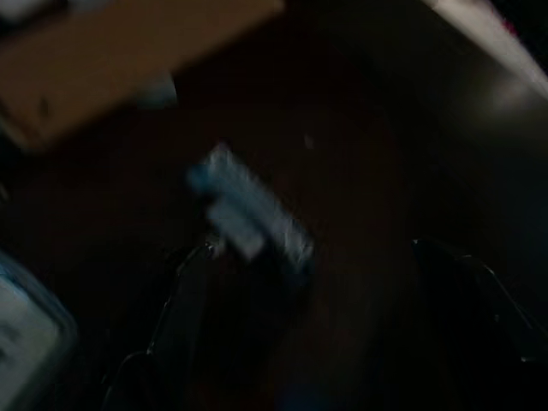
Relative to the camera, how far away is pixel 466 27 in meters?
0.209

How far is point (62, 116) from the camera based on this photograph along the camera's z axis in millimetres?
135

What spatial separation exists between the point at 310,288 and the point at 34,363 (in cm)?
10.4

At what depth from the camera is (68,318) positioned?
0.129 meters

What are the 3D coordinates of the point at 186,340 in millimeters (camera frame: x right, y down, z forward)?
(-20, 32, 80)

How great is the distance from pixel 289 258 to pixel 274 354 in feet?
0.124

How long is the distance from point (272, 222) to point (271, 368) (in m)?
0.057

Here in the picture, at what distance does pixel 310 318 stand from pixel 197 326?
66mm

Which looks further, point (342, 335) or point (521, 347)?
point (342, 335)

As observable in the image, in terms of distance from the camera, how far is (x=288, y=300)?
0.477 ft

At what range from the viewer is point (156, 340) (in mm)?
64

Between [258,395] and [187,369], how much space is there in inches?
2.47

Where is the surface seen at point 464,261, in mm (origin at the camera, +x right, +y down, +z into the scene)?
(44, 14, 81)

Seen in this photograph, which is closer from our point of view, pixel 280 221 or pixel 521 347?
pixel 521 347

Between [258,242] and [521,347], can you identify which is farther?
[258,242]

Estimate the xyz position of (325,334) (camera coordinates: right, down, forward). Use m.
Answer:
(0.021, 0.054, 0.143)

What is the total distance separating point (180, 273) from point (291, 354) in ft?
0.253

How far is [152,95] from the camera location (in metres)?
0.160

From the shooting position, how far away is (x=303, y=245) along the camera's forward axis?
0.467 feet

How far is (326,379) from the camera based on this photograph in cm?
13.6

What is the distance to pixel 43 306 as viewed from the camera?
0.129 metres
